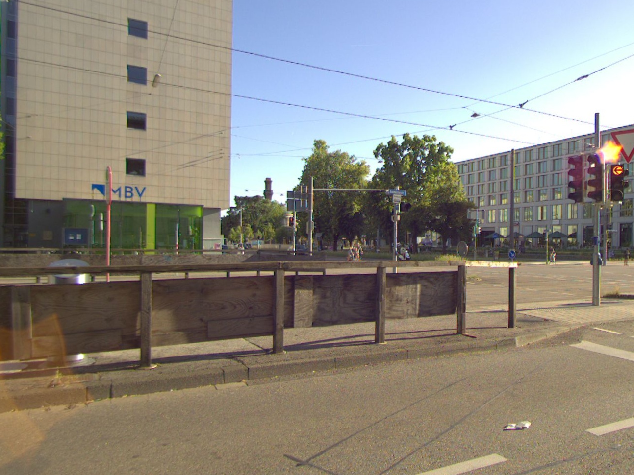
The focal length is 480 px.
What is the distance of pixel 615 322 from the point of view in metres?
8.24

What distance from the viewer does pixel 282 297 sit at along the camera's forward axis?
591 cm

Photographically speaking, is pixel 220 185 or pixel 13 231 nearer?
pixel 220 185

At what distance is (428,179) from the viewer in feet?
206

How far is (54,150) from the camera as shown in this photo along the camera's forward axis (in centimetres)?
3580

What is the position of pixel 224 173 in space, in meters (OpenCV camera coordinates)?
(-7.31, -4.98, 40.23)

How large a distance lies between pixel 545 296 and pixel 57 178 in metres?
34.0

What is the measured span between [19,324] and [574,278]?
19.0 meters

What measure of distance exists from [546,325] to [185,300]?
5681 mm

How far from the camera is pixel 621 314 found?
894 cm

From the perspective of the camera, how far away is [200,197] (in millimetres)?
39534

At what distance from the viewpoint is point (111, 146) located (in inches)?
1462

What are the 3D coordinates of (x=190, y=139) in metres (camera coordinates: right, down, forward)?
(-9.65, -7.36, 39.29)

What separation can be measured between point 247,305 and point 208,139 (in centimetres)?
3586

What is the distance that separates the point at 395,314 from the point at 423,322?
144cm

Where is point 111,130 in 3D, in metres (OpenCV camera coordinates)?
(-14.67, -7.46, 37.14)

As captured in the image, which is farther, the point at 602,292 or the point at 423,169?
the point at 423,169

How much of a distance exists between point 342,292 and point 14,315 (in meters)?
3.41

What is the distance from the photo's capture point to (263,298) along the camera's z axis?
5836mm

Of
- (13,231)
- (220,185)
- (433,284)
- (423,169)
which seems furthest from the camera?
(423,169)

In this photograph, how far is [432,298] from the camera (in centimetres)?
686

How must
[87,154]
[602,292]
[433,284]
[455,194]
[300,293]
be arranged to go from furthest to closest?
[455,194], [87,154], [602,292], [433,284], [300,293]
